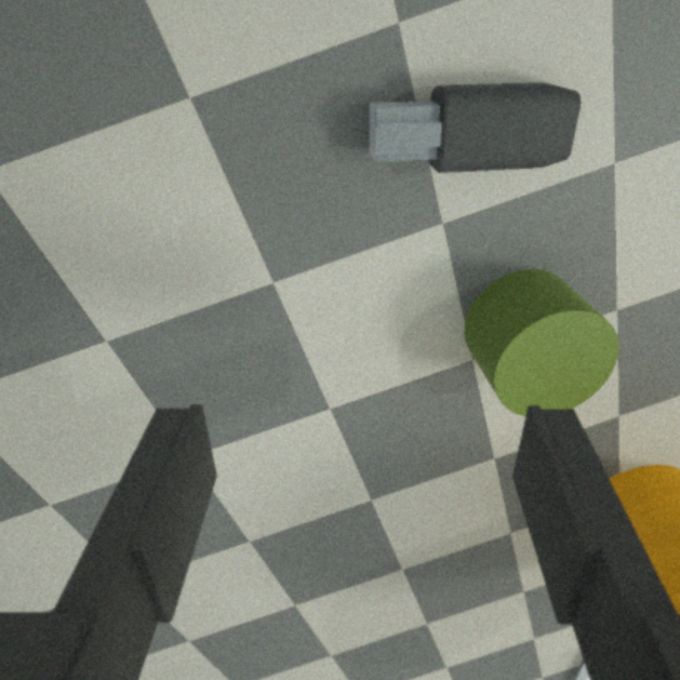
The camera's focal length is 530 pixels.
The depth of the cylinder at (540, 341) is 136 mm.
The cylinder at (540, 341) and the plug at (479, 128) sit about 56 mm from each other.
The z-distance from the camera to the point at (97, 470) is 173 mm.
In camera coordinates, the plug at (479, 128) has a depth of 117 mm.
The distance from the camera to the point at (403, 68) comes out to 120 mm.
